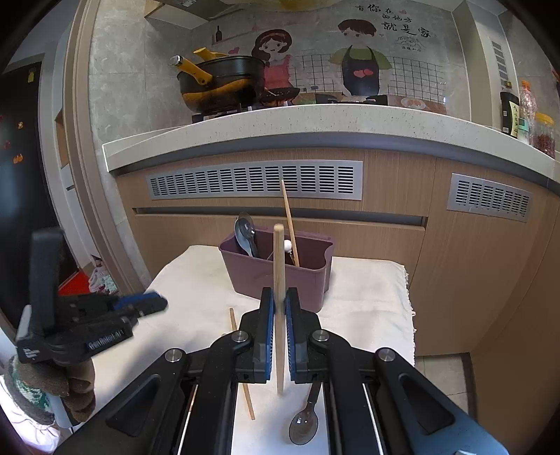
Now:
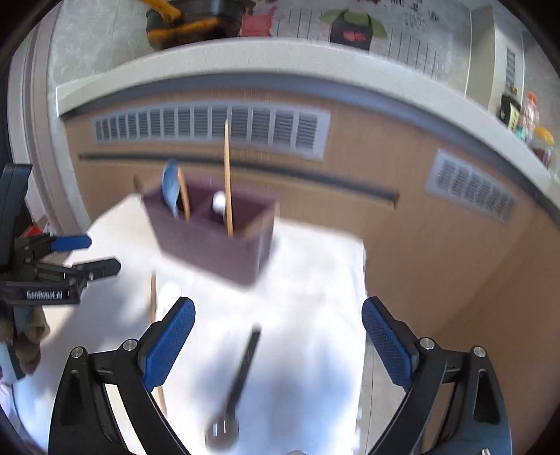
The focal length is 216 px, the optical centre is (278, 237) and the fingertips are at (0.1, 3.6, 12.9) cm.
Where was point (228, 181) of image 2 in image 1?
[291, 224]
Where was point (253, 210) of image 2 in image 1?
[318, 246]
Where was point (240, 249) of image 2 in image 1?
[311, 278]
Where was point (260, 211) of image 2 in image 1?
[323, 246]
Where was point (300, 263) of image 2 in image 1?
[355, 287]
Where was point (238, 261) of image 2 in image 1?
[308, 289]
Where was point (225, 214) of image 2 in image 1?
[292, 251]
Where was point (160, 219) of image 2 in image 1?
[234, 261]
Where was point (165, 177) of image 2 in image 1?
[236, 225]
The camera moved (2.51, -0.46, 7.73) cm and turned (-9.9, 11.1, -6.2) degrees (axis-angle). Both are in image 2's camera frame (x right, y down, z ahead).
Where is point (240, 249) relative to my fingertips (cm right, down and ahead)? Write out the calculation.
Match in image 1: (311, 278)
Lens distortion: small
Corrected for the turn = (311, 278) rotated by (9.9, -11.1, 6.2) degrees = (266, 241)
Disparity in x = 266 - 240 = 26 px
Pixels from centre = 266 - 278 = -12 px
Depth = (focal length × move right - pixels from centre × move ahead) / disparity = (216 × 2.51 - (-12) × 7.73) / 26 = (542.16 - (-92.76)) / 26 = 634.92 / 26 = 24.4 cm
Right of the camera = (x - centre x) × depth / focal length = (240 - 278) × 24.4 / 216 = -4.3 cm
Down from the camera = (y - centre y) × depth / focal length = (249 - 237) × 24.4 / 216 = 1.4 cm
Offset = (right, down, depth) - fingertips = (-4.3, 1.4, 24.4) - (0.1, 3.6, 12.9) = (-4.4, -2.2, 11.5) cm
Between the fingers? no
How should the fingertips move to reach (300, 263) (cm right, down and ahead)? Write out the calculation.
Match in image 1: (355, 287)
Lens distortion: too large to triangulate
Depth by eye ≈ 33.6 cm
Right of the camera = (x - centre x) × depth / focal length = (300 - 278) × 33.6 / 216 = 3.4 cm
Down from the camera = (y - centre y) × depth / focal length = (263 - 237) × 33.6 / 216 = 4.0 cm
Offset = (right, down, depth) - fingertips = (3.4, 4.0, 33.6) - (0.1, 3.6, 12.9) = (3.3, 0.4, 20.7) cm
Between the fingers? no
